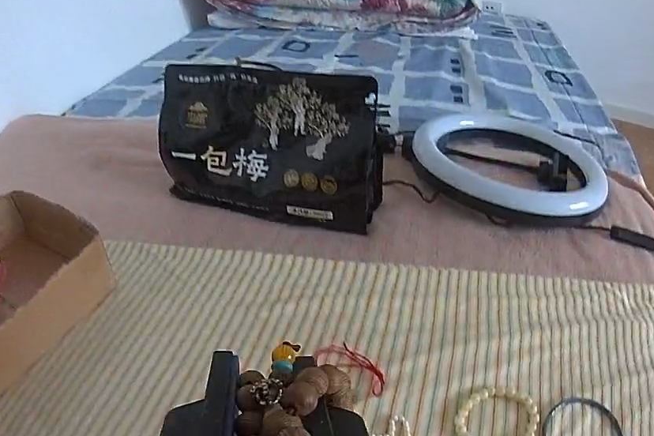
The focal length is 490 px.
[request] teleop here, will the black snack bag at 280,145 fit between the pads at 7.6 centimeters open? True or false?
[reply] False
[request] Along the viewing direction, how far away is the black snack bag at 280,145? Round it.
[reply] 47 centimeters
